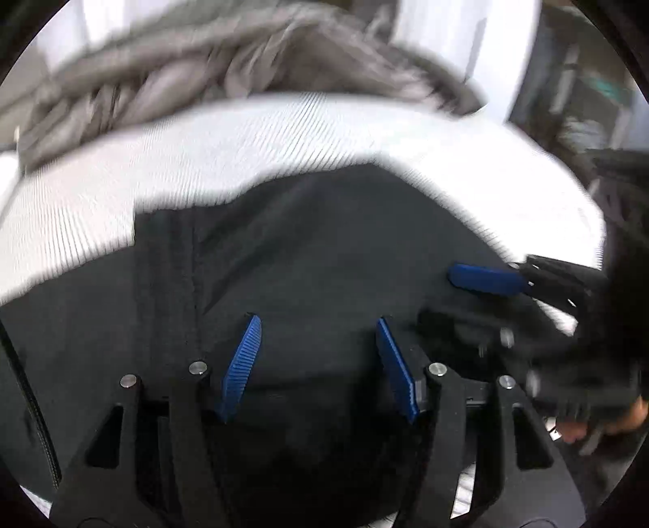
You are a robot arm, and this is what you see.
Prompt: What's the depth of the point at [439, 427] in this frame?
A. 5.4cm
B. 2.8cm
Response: A.

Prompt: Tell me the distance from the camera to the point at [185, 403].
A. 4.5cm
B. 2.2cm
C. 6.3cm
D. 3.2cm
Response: C.

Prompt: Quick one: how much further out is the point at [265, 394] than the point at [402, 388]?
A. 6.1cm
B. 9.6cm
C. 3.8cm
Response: C.

